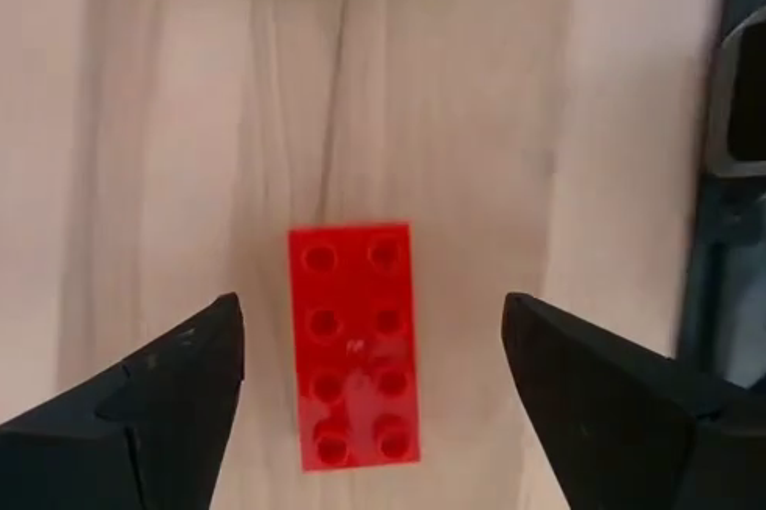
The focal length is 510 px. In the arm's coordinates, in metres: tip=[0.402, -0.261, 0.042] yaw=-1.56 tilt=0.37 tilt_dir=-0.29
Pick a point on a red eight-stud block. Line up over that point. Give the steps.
Red eight-stud block: at (353, 345)
Spot straight below the gripper: (360, 312)
Offset right in the picture ≈ -0.002 m
Offset up in the picture ≈ -0.008 m
Picture right, in the arm's axes = (cos(yaw), sin(yaw)) = (cos(-1.56), sin(-1.56)) = (0.011, -1.000)
Picture up, in the arm's axes = (-sin(yaw), cos(yaw)) = (1.000, 0.011)
Move = offset right × picture right + offset up × picture up = -0.002 × (0.011, -1.000) + (-0.008) × (1.000, 0.011) = (-0.008, 0.002) m
Target = tip + move = (0.402, -0.261) + (-0.008, 0.002) = (0.394, -0.259) m
Length of the move = √((-0.008)² + 0.002²) = 0.008 m
Lined up to begin with (within 0.02 m)? 0.008 < 0.02, so yes
